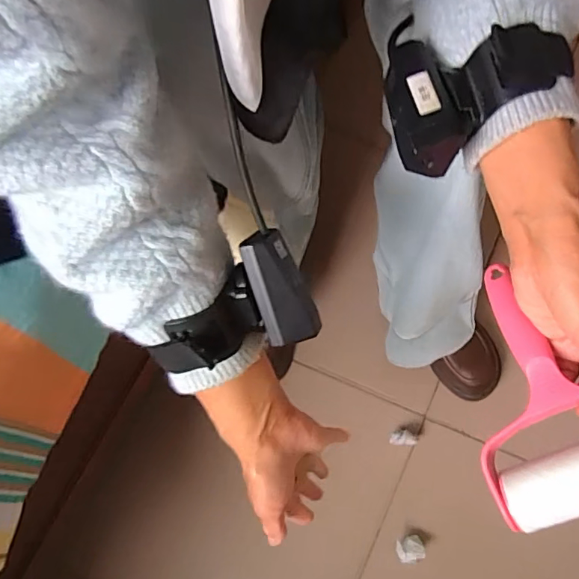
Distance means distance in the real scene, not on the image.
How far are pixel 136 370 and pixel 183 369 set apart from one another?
0.34m

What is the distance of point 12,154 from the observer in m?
0.24

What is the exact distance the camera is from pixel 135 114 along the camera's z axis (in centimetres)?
25.3

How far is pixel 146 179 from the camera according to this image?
0.829 feet

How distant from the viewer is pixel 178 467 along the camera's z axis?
0.76 metres

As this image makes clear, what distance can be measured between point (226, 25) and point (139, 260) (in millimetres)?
117

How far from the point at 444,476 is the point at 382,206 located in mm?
413

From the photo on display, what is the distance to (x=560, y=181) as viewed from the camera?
0.24 metres

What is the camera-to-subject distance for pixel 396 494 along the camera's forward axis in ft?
2.17

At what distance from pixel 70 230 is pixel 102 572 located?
2.062ft

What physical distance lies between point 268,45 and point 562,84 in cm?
15.1

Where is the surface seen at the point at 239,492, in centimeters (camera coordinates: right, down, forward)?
(-7.5, 32.5, 74.8)

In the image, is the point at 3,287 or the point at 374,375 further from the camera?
the point at 374,375

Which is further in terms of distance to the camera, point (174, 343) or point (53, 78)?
point (174, 343)

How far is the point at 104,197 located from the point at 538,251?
218mm

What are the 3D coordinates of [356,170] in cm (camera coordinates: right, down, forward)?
(12.0, -19.2, 82.8)

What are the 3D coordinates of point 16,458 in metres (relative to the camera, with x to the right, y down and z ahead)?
(-0.208, 0.137, 0.406)

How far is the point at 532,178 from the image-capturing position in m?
0.25

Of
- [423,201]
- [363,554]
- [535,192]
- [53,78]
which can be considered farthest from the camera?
[363,554]

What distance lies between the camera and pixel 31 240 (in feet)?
0.90

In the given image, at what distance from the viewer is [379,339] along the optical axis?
0.76 metres

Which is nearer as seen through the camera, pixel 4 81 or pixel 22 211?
pixel 4 81

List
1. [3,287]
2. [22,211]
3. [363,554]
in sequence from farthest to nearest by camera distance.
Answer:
1. [363,554]
2. [3,287]
3. [22,211]
